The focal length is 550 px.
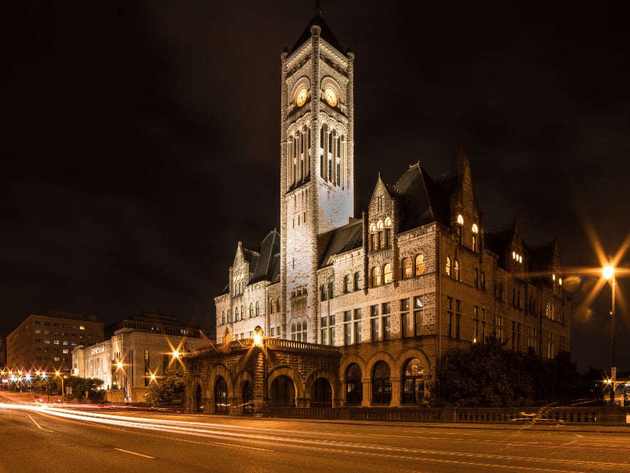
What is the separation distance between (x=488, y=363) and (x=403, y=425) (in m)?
11.5

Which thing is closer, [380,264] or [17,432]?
[17,432]

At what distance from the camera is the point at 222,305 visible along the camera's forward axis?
74.4 meters

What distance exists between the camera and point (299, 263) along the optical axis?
5975 cm

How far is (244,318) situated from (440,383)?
35.4 m

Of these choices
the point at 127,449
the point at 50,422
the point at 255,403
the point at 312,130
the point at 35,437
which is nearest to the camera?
the point at 127,449

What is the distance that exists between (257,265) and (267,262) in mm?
3031

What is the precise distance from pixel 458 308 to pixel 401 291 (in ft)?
16.2

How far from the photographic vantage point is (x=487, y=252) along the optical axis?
51.3m

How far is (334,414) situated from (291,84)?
144ft

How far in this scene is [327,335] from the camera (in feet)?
176

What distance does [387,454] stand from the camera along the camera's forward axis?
605 inches

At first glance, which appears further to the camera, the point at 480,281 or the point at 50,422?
the point at 480,281

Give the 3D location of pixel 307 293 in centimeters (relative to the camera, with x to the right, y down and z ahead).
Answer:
(-82, 603, 5759)

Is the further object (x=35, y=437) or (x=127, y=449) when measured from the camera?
(x=35, y=437)

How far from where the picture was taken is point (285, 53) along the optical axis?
69063mm

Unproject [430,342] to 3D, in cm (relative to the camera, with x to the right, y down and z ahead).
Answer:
(903, 831, 4281)

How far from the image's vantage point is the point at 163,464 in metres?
14.5

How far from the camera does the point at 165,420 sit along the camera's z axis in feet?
120

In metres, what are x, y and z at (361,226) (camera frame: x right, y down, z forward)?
(4.65, -0.99, 54.47)

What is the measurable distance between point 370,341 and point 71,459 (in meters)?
34.6

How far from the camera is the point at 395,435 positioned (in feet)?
72.2

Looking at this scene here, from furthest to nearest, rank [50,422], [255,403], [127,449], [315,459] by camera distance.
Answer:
[255,403], [50,422], [127,449], [315,459]
